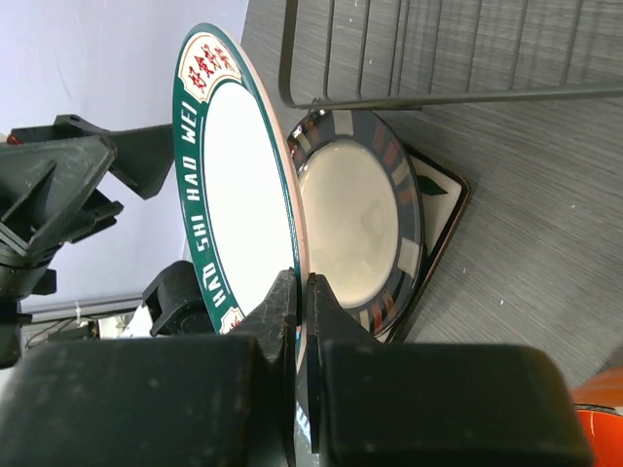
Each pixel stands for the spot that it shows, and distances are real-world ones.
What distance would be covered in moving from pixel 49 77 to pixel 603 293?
2.187 feet

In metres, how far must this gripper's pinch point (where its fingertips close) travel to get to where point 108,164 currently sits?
0.152

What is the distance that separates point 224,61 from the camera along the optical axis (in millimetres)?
189

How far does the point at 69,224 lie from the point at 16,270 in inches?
2.69

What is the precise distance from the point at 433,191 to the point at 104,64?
0.521 meters

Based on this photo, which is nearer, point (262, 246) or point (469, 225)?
point (262, 246)

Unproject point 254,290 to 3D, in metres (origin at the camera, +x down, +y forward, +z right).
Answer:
(0.036, 0.240, -0.037)

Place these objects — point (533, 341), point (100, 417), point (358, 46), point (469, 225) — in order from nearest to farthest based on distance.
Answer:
1. point (100, 417)
2. point (533, 341)
3. point (469, 225)
4. point (358, 46)

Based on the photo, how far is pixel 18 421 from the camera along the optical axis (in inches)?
1.17

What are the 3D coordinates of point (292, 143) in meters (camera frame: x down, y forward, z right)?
(-0.095, 0.403, -0.022)

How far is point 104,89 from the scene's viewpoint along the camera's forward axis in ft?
1.864

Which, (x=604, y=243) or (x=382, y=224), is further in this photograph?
(x=382, y=224)

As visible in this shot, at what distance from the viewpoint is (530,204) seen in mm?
247

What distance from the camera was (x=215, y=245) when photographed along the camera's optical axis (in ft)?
0.952

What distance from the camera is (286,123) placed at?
47.2cm

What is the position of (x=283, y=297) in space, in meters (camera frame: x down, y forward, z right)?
(0.018, 0.110, -0.008)

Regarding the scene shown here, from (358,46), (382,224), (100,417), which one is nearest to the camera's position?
(100,417)

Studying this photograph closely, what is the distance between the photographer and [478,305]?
0.278 metres

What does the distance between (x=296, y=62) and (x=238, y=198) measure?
0.900ft

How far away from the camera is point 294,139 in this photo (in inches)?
15.70

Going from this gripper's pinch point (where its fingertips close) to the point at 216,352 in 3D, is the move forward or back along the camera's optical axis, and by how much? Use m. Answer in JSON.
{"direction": "back", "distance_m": 0.116}

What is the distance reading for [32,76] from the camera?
0.516 meters

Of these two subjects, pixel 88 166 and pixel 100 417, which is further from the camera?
pixel 88 166

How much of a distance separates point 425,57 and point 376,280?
188 millimetres

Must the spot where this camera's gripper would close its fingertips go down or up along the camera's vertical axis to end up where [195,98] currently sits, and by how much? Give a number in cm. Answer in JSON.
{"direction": "up", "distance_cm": 10.3}

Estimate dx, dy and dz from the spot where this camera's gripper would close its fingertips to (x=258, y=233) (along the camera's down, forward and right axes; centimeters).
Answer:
(-1.8, 7.9, -3.0)

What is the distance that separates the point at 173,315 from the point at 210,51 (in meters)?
0.311
